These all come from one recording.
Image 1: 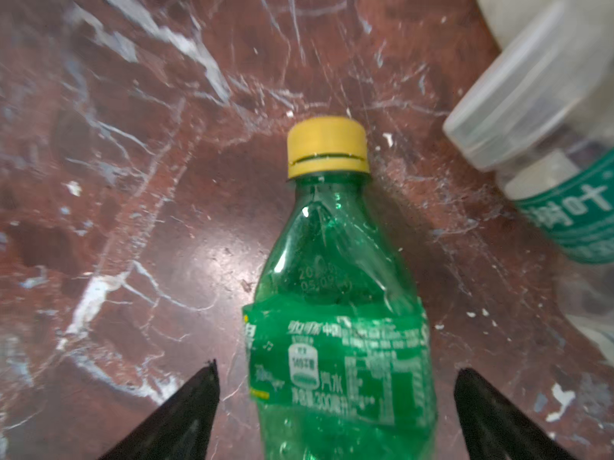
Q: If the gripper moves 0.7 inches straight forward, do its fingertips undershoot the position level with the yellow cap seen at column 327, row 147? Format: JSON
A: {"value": true}
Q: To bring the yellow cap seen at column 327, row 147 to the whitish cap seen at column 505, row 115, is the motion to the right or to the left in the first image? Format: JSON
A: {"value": "right"}
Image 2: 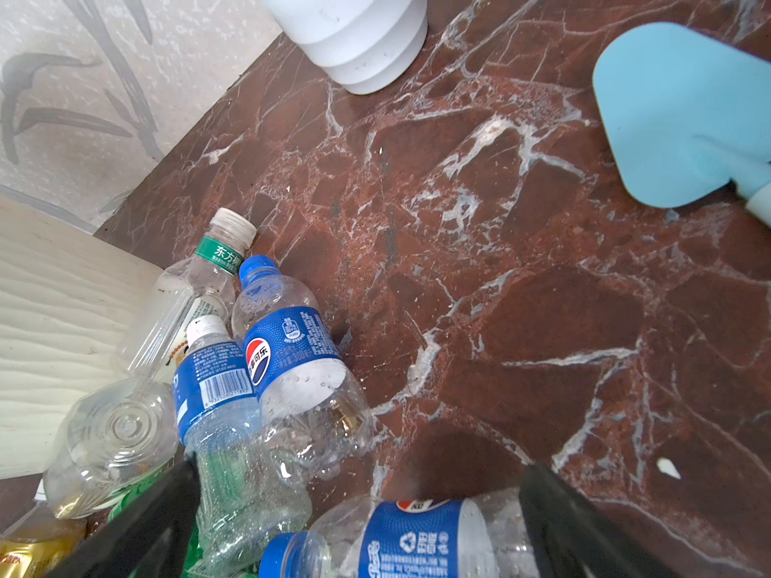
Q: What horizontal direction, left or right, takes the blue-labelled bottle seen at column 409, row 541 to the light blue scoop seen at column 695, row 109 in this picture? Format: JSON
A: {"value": "right"}
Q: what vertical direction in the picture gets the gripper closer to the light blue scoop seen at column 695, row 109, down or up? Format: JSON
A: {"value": "up"}
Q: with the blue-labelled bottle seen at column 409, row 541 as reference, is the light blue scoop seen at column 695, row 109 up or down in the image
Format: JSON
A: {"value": "up"}
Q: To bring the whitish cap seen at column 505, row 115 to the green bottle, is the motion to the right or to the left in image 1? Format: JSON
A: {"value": "left"}
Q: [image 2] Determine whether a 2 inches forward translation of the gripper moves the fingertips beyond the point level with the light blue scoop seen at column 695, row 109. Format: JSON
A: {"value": false}
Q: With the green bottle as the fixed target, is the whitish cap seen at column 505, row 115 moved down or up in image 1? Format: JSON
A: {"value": "down"}
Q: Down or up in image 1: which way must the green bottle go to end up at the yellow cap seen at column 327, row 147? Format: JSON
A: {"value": "up"}
